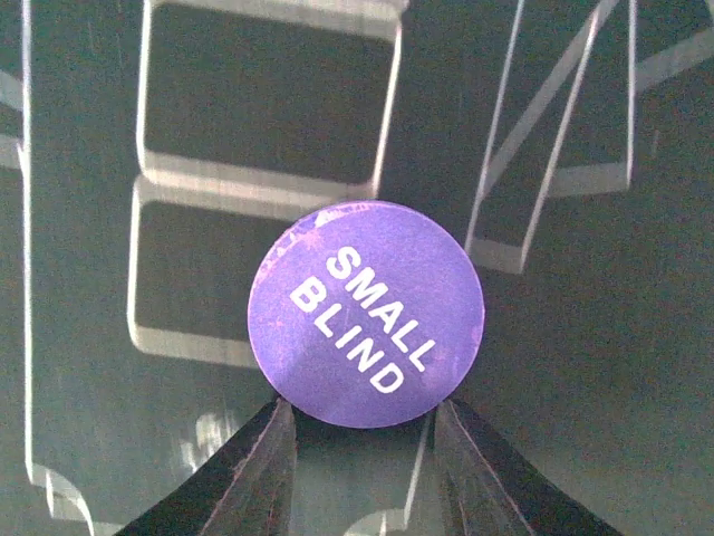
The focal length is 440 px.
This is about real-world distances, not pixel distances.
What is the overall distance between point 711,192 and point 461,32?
5.9cm

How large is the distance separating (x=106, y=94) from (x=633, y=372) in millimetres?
120

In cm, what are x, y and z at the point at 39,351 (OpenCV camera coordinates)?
(-6.5, 1.7, 9.0)

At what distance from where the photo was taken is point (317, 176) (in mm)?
83

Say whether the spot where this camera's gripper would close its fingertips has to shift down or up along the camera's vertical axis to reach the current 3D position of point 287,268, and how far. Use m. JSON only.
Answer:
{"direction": "up", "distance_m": 0.033}

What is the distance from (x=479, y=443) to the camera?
0.224ft

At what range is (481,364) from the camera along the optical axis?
9.3cm

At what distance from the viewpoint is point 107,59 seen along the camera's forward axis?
3.06 inches

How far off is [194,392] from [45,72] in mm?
67

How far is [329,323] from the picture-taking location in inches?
3.30

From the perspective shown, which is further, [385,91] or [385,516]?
[385,516]

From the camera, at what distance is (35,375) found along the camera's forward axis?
0.091 metres

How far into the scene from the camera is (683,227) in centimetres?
8.7

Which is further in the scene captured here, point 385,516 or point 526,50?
point 385,516

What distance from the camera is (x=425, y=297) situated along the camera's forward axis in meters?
0.083

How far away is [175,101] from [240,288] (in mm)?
37

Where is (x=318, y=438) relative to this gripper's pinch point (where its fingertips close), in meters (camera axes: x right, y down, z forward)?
(-0.010, 0.004, 0.000)

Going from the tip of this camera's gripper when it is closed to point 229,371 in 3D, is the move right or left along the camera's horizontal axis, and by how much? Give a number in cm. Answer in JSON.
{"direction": "left", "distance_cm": 2.9}

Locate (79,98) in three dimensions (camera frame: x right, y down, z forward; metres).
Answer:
(-0.050, -0.031, 0.079)

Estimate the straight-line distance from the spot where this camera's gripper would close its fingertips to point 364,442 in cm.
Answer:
0.5

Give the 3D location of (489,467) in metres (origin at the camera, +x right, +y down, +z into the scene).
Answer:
(0.019, 0.028, 0.062)

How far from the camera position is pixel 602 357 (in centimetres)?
9.3

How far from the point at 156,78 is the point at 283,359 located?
57 millimetres

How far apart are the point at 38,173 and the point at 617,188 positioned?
0.112 metres
